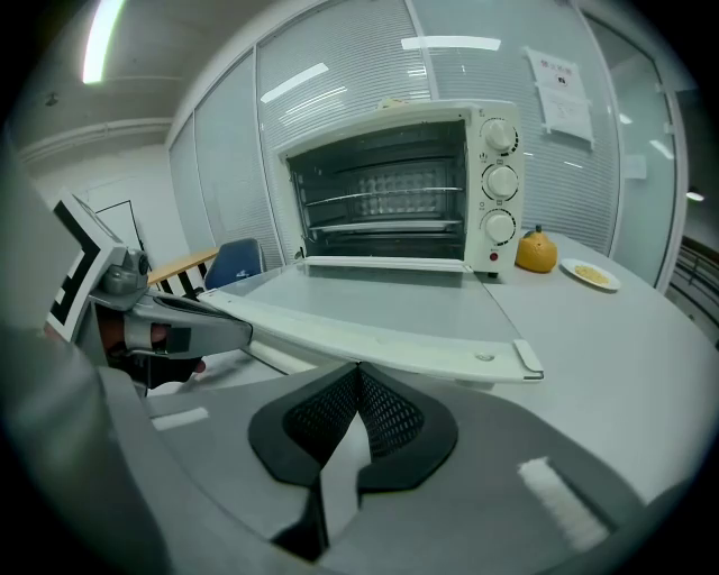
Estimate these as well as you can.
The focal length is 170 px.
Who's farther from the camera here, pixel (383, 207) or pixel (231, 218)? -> I'd go with pixel (231, 218).
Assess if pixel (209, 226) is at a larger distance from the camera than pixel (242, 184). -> yep
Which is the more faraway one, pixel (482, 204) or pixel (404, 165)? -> Pixel (404, 165) is the more distant one.
